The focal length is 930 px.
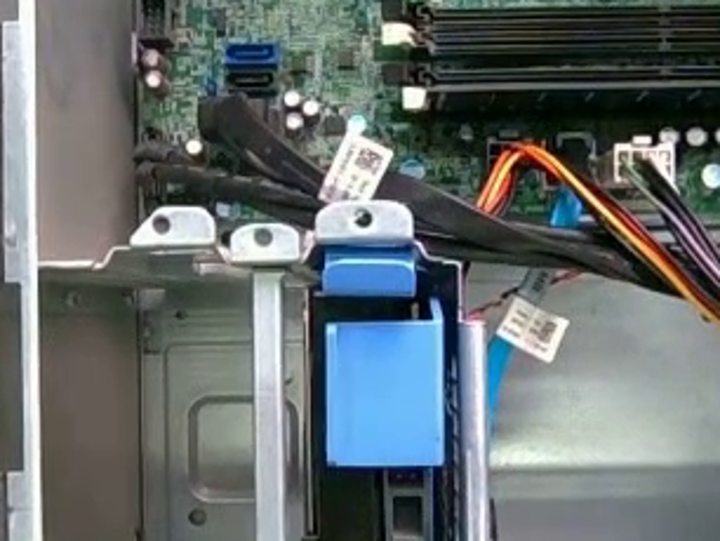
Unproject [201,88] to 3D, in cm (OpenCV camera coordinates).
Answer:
(-5.2, -6.0, 31.0)

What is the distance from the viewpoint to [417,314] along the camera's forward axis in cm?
17.3

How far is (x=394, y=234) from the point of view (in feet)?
0.54

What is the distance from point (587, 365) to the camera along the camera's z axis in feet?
1.06

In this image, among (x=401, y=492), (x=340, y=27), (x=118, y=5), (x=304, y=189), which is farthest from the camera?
(x=340, y=27)

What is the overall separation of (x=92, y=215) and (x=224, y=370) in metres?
0.09

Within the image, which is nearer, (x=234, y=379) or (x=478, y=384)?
(x=478, y=384)

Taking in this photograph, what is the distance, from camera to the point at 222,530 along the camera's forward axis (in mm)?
318

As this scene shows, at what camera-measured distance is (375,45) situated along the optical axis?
0.31 meters

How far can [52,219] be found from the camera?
22.3cm

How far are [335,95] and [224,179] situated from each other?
0.07m

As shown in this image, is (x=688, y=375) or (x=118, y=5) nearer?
(x=118, y=5)

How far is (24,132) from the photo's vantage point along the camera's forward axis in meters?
0.16

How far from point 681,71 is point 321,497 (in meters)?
0.20

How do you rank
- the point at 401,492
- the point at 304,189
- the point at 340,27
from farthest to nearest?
the point at 340,27 → the point at 304,189 → the point at 401,492

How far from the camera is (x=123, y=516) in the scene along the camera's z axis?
0.29 metres

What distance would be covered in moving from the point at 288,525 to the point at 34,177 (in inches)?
3.01

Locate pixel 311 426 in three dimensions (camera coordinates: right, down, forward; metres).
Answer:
(-0.009, 0.028, 0.168)

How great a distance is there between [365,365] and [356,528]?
0.03 m

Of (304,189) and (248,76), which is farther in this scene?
(248,76)

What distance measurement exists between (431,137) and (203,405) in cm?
12.0

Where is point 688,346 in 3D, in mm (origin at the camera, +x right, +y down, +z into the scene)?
(115, 27, 322)

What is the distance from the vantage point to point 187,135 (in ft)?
1.01
